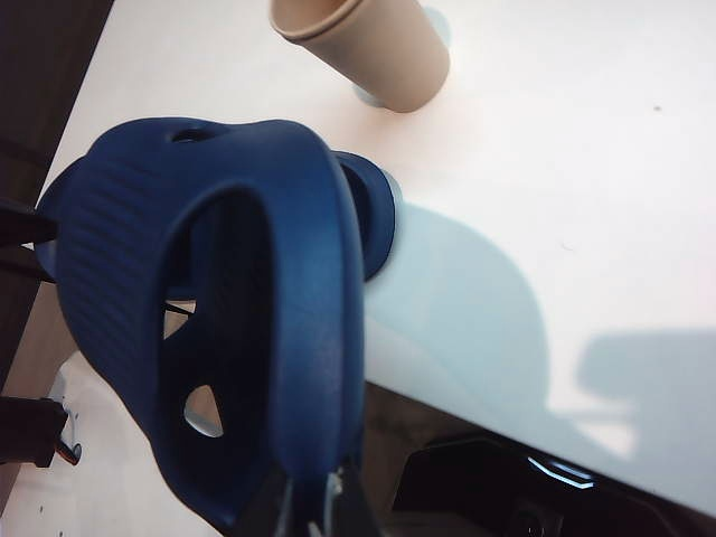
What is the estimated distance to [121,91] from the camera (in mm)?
650

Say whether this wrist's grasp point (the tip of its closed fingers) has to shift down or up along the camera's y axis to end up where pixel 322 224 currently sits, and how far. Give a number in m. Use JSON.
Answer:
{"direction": "up", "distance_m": 0.045}

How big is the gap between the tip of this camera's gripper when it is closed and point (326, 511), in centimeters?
1.2

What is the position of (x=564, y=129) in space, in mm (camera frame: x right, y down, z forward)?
(107, -73, 272)

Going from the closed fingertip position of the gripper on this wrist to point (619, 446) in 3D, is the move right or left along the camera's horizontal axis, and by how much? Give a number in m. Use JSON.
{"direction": "right", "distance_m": 0.117}

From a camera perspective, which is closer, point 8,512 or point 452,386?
point 452,386

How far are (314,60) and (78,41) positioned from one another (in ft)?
9.758

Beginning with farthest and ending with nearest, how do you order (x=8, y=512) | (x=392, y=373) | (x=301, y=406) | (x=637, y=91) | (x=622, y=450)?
(x=8, y=512) → (x=392, y=373) → (x=637, y=91) → (x=622, y=450) → (x=301, y=406)

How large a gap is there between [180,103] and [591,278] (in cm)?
46.5

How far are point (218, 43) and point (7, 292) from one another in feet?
8.649

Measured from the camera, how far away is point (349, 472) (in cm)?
8.8

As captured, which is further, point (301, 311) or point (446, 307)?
point (446, 307)

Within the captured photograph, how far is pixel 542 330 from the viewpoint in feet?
0.820

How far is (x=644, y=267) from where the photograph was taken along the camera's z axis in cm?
23.0

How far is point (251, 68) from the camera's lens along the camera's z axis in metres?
0.479

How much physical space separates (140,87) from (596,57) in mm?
534

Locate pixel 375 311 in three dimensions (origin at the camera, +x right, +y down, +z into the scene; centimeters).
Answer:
(0.7, 2.8, 31.5)

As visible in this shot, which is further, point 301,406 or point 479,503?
point 479,503

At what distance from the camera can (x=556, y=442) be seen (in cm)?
23.2

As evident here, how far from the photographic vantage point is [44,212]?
1.296 ft

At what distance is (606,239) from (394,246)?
4.84 inches

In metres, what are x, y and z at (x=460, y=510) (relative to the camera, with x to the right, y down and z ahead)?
(0.050, 0.128, 0.269)

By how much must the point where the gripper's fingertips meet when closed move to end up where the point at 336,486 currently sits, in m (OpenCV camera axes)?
(0.004, 0.000, -0.010)

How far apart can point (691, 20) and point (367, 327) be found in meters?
0.233

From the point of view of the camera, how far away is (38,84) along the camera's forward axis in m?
2.654

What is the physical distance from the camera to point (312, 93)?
1.351 ft

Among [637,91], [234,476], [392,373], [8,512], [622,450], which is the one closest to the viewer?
[234,476]
